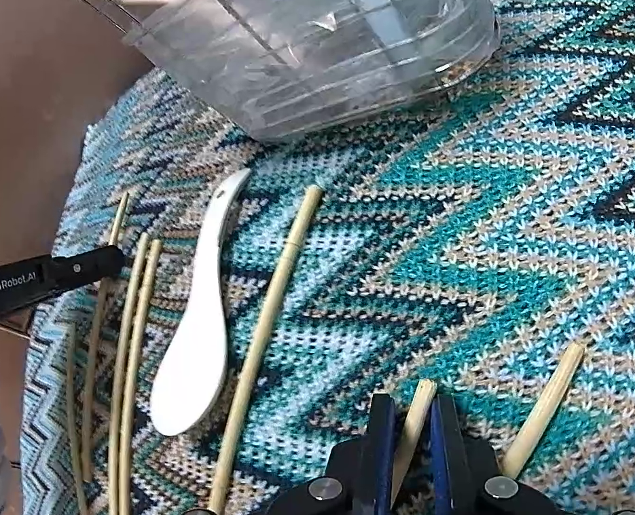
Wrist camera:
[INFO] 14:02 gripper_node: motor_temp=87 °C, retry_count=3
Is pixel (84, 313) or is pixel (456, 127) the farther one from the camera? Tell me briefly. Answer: Pixel (84, 313) is the more distant one.
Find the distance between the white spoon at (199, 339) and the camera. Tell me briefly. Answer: The depth is 6.9 inches.
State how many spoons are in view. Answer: One
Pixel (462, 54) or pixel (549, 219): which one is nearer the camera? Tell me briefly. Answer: It looks like pixel (549, 219) is nearer.
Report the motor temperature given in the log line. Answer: 87 °C
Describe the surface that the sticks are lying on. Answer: A knitted zigzag-patterned cloth
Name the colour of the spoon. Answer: White
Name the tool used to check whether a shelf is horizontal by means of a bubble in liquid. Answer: A spirit level
